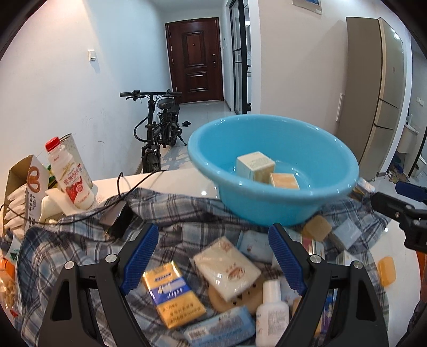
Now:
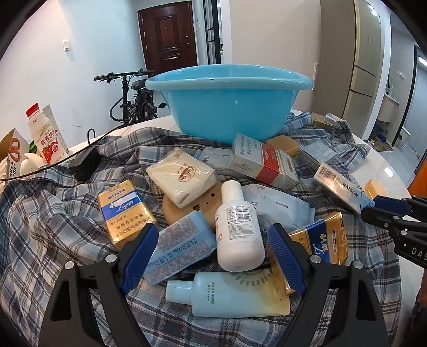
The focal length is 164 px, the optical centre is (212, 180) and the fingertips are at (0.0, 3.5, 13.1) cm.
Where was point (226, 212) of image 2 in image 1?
[268, 315]
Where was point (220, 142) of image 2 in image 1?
[262, 226]
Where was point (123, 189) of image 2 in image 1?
[170, 274]
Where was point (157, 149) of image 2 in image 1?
[200, 231]
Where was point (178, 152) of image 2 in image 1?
[226, 244]
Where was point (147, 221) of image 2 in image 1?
[198, 312]
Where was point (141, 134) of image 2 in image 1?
[181, 205]
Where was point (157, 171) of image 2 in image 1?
[205, 264]
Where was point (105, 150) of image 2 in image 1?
[140, 211]
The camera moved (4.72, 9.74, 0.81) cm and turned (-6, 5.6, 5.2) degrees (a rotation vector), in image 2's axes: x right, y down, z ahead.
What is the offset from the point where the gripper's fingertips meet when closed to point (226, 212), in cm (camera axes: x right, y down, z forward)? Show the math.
Match in image 1: (268, 315)
Lens distortion: too large to triangulate
Depth by eye ≈ 13.7 cm
Right of the camera = (x − centre x) × depth ÷ focal length = (226 − 212) × 13.7 ÷ 164 = 1.2 cm
Down from the camera = (y − centre y) × depth ÷ focal length = (212 − 180) × 13.7 ÷ 164 = 2.7 cm
Offset = (right, down, depth) − fingertips = (1.2, 2.7, 13.7) − (0.0, 3.5, 13.1) = (1.2, -0.8, 0.6) cm
Between the fingers? maybe
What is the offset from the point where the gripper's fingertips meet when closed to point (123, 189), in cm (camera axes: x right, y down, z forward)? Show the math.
Match in image 1: (170, 274)
Lens distortion: too large to triangulate
Depth by eye ≈ 18.4 cm
Right of the camera ≈ -11.2 cm
Down from the camera ≈ 1.2 cm
Offset = (right, down, depth) − fingertips = (-11.2, 1.2, 18.4) − (0.0, 3.5, 13.1) = (-11.2, -2.3, 5.3) cm
Between the fingers? no
